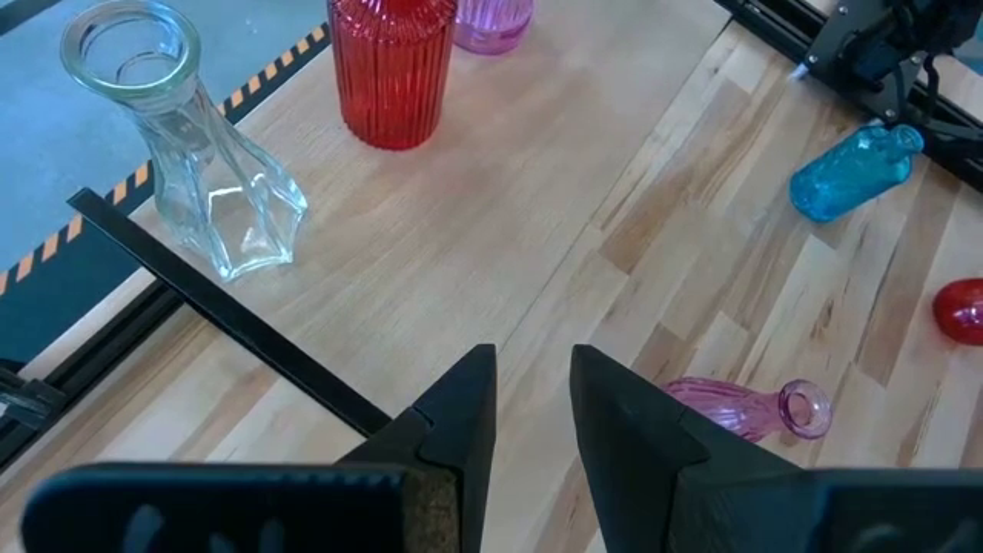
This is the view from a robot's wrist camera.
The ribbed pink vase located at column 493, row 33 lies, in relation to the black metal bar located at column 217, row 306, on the right side of it in the image.
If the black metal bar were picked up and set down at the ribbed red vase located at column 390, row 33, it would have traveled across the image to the right.
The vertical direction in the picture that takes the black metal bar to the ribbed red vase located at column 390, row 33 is up.
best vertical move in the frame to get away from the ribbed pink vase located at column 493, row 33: down
